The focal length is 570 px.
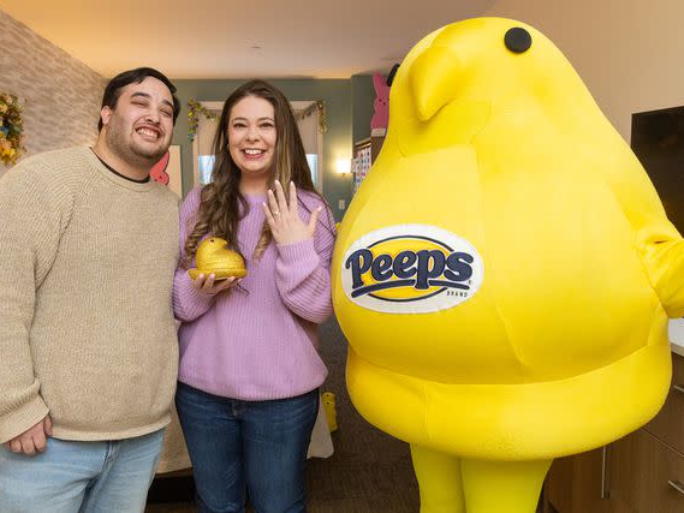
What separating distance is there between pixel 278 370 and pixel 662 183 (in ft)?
5.56

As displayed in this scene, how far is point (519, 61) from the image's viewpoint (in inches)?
42.2

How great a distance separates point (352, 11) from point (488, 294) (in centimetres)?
424

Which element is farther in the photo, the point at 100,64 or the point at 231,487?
the point at 100,64

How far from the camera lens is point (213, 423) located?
1344mm

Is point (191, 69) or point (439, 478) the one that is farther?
point (191, 69)

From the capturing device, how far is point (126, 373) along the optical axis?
3.99 ft

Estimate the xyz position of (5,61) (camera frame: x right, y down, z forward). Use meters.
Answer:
(-2.84, -1.64, 4.73)

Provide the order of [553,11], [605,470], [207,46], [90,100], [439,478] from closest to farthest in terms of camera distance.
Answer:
[439,478], [605,470], [553,11], [207,46], [90,100]

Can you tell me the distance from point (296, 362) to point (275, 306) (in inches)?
5.4

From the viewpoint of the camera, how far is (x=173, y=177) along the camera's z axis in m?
7.51

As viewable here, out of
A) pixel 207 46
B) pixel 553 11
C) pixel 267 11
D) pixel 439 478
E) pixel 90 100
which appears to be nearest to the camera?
pixel 439 478

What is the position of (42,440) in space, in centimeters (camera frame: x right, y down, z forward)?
(-61, 37, 114)

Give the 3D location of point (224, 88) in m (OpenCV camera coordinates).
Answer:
(-1.57, -2.24, 7.53)

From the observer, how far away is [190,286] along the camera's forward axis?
130 cm

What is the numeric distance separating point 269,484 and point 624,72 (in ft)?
8.23

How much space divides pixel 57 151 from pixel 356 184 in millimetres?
6209

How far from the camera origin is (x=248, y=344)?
1.30 meters

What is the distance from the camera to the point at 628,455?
1.73 metres

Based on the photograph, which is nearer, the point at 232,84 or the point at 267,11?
the point at 267,11

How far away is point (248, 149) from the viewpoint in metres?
1.34

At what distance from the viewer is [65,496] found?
1.21 metres

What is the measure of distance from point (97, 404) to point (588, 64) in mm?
2964
